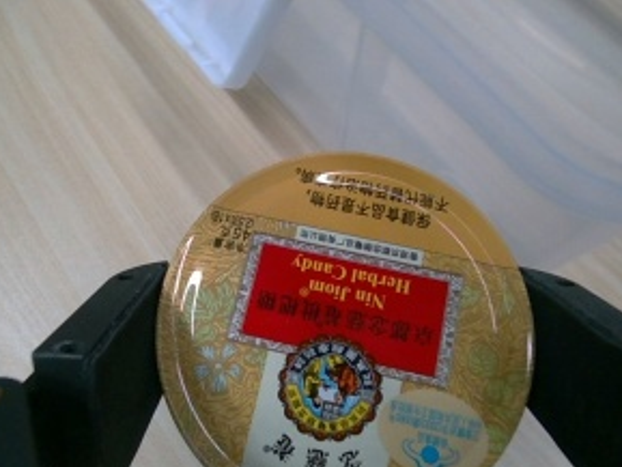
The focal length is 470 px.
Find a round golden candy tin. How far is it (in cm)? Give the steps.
Pixel: (345, 315)
Edge pixels: (160, 333), (530, 333)
Span in the image = 530 - 160 = 370 px
True span ≈ 6.3 cm
Distance from the camera = focal length * true span / span in the image = 470 * 6.3 / 370 = 8.0 cm
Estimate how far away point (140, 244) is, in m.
0.207
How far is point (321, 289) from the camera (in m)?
0.080
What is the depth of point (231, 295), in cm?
8.1
